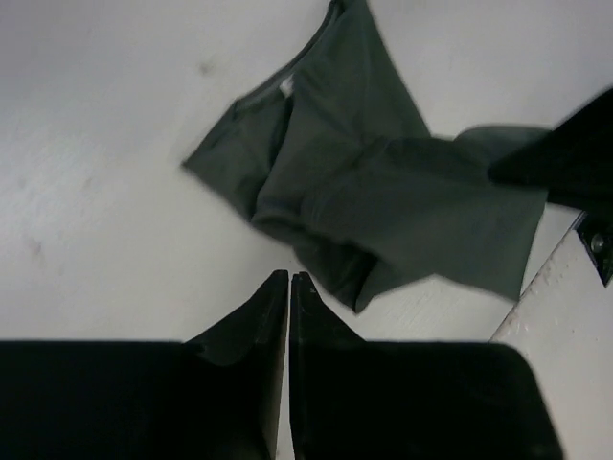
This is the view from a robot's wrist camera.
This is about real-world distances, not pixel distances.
how far apart the spot at column 319, row 27 and the spot at column 271, row 107 -> about 9.4 cm
camera to the spot at column 16, row 84 distance pls -> about 25.8 cm
Can you tell how far the spot at column 95, row 298 is from the camera? -> about 28.6 cm
Which is more close to camera, the spot at column 496, row 189 or the spot at column 319, row 27? -> the spot at column 496, row 189
Let me know the depth of the spot at column 271, row 107. -> about 32.7 cm
How far into the scene is the spot at column 189, row 241, counting from the camera? -> about 31.2 cm
Camera distance of the spot at column 192, row 210? -> about 31.2 cm
Using depth, how far is the spot at column 496, row 189 from the spot at column 189, row 241? -> about 23.1 cm
